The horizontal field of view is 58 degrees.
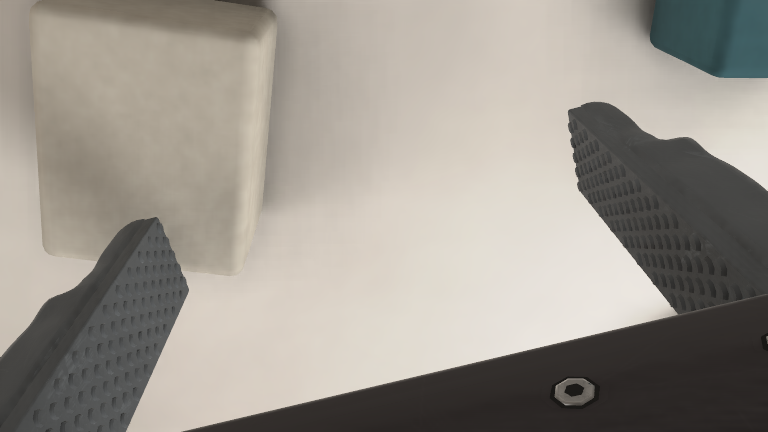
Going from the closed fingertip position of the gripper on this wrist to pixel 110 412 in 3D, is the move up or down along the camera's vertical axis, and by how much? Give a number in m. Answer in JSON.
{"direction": "down", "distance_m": 0.042}

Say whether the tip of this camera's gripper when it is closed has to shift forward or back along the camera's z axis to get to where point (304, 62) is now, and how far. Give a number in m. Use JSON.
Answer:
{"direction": "forward", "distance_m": 0.048}

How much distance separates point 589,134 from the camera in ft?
0.526

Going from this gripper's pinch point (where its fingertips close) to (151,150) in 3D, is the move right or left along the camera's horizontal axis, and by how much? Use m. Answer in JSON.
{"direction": "left", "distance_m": 0.061}

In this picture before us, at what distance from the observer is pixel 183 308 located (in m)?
0.272

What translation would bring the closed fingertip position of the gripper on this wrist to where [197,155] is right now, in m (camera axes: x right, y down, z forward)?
(-0.048, -0.014, 0.008)

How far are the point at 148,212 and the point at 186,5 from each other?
0.062 metres

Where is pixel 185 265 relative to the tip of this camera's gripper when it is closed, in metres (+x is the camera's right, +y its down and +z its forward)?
(-0.056, 0.018, 0.022)

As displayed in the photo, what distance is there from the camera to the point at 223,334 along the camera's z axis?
10.91 inches

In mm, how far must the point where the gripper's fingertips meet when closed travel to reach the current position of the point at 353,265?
84

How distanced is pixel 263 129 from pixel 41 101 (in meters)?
0.064

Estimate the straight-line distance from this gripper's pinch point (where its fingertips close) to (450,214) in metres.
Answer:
0.078

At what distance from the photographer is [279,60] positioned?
0.763 ft

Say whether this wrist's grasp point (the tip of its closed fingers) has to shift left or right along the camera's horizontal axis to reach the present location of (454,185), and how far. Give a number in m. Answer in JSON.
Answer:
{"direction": "right", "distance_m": 0.030}

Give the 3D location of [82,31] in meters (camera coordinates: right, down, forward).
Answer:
(-0.078, -0.048, 0.178)

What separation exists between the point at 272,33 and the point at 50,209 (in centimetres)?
8.3

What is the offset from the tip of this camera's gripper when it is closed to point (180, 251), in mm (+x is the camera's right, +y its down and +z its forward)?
(-57, 14, 20)

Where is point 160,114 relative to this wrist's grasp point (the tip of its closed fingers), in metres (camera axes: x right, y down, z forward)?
(-0.057, -0.024, 0.002)

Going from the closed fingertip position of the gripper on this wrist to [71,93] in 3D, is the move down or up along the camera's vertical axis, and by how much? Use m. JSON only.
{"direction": "up", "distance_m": 0.030}

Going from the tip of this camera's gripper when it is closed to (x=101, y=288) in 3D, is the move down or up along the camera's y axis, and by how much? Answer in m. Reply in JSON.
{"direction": "down", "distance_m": 0.019}
